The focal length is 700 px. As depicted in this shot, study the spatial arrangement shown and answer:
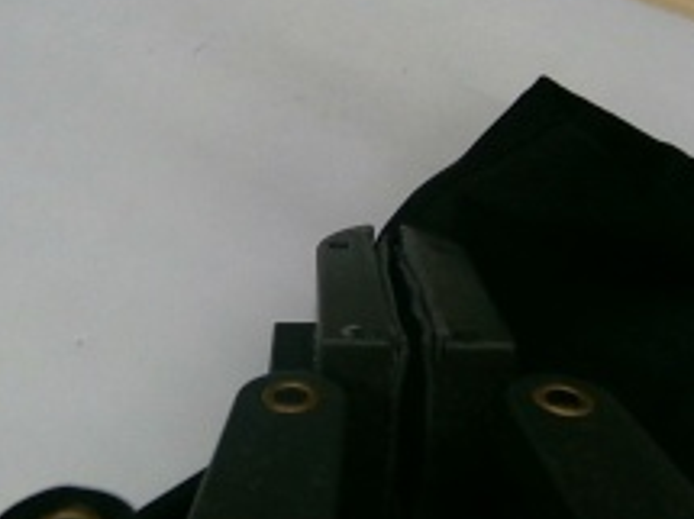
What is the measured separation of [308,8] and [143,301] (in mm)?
80

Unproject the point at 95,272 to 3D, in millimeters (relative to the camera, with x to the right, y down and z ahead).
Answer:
(-48, 2, 131)

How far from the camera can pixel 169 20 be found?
0.536ft

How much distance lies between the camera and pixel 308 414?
0.068 m

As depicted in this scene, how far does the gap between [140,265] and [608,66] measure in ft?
0.339

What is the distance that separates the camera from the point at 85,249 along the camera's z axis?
0.134 metres

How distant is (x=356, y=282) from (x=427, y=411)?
0.021 m

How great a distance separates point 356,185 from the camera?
0.137m

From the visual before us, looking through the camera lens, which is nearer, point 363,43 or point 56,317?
point 56,317

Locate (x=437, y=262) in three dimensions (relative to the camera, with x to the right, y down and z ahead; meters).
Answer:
(0.012, 0.000, 0.094)

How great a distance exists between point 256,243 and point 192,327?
0.020 m

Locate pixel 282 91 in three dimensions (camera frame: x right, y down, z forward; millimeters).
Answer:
(-14, -36, 150)

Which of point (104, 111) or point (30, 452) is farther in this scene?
point (104, 111)

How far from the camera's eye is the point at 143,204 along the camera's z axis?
13.8cm

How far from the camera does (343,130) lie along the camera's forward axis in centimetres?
14.3

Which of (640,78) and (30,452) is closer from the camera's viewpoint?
(30,452)

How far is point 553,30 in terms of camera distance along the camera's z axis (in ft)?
0.501

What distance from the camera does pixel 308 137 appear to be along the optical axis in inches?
5.64

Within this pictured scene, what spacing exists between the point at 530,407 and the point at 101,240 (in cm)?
9.5

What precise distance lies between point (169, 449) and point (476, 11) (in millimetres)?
113

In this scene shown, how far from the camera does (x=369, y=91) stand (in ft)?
0.486
